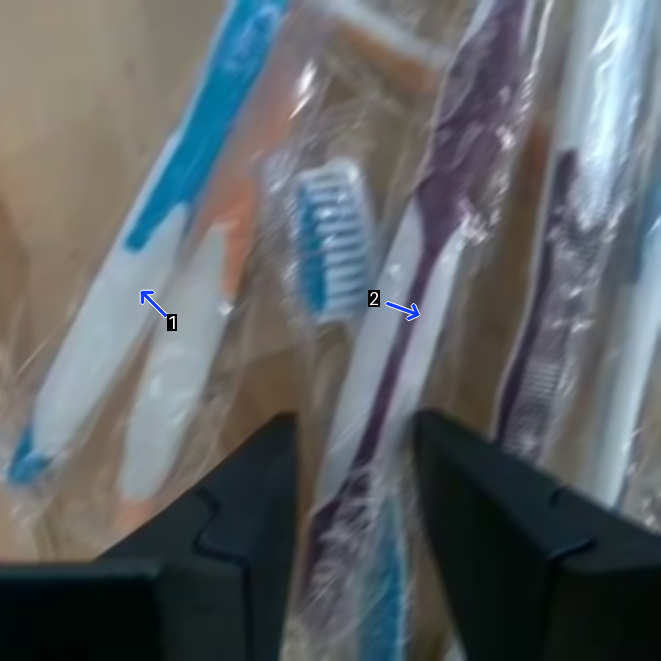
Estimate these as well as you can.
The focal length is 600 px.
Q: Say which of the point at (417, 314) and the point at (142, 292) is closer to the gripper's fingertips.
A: The point at (417, 314).
